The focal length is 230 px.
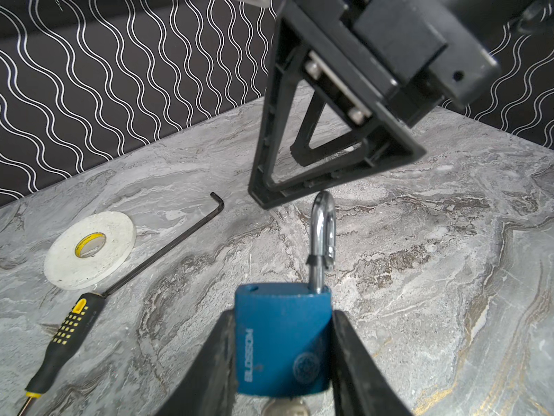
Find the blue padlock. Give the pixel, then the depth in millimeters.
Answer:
(275, 360), 86 millimeters

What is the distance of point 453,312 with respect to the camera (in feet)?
0.910

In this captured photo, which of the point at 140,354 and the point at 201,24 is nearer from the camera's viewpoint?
the point at 140,354

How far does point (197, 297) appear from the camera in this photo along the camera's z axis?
313mm

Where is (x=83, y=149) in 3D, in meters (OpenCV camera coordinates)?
(-0.403, -0.114, 0.497)

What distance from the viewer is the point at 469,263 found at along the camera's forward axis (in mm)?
312

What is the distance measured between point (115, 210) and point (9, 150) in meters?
0.227

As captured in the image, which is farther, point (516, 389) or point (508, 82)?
point (508, 82)

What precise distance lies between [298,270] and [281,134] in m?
0.249

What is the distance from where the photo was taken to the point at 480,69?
0.219 ft

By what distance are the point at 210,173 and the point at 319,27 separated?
16.21 inches

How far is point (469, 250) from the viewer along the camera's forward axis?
32.3 centimetres

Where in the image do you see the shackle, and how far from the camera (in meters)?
(322, 224), 0.096 meters

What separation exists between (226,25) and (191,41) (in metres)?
0.094

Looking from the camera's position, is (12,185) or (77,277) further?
(12,185)

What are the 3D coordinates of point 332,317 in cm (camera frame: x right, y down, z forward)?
(2.1, 3.9, 9.1)

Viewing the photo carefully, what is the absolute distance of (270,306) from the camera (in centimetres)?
8.7

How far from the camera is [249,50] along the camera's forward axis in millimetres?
591

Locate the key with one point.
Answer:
[284,409]

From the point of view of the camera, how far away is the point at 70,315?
11.13 inches

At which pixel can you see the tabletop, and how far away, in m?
(463, 252), 0.322 m
